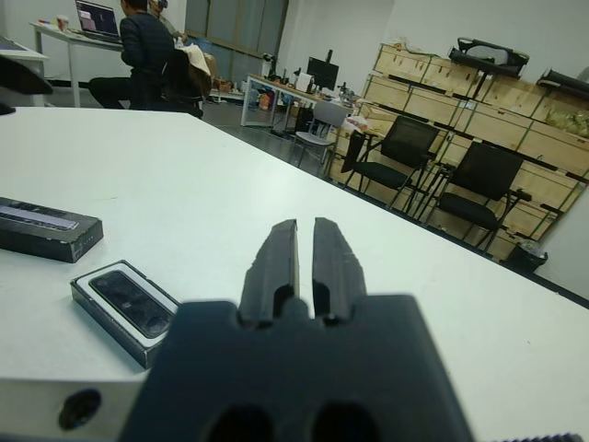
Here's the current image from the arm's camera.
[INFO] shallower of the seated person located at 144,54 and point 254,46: The seated person located at 144,54
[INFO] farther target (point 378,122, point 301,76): Point 301,76
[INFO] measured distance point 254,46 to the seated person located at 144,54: 3.6 m
